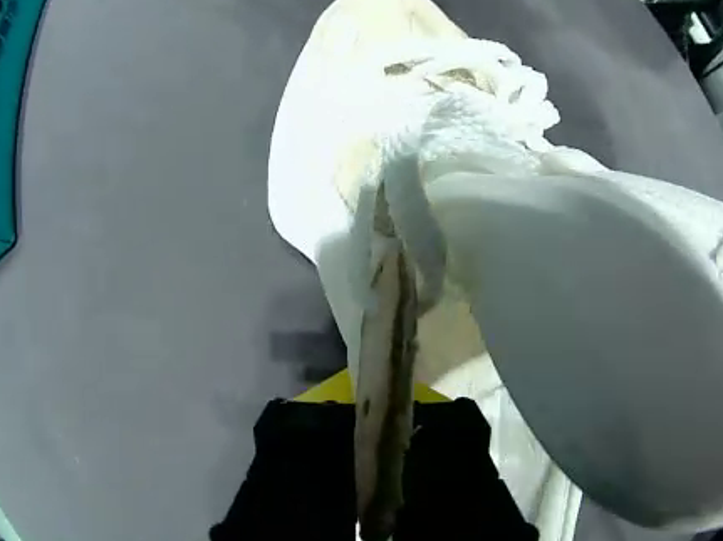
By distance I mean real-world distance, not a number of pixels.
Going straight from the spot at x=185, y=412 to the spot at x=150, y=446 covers 1.9 inches.
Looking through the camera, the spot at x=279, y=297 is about 7.4 inches away.
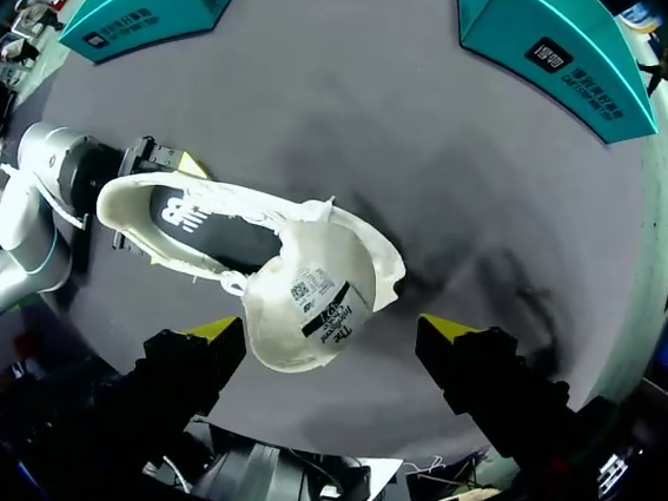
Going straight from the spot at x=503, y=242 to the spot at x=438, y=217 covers 3.7 inches.
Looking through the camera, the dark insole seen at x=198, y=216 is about 8.6 inches away.
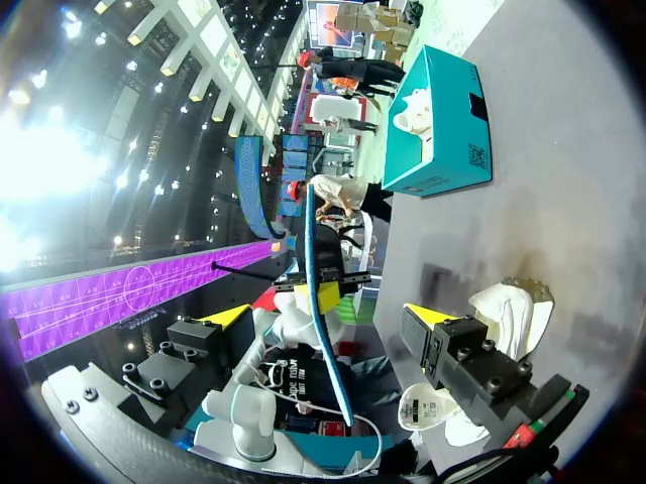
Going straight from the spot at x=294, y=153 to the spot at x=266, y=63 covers 164.7 inches.
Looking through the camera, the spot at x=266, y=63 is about 248.4 inches away.
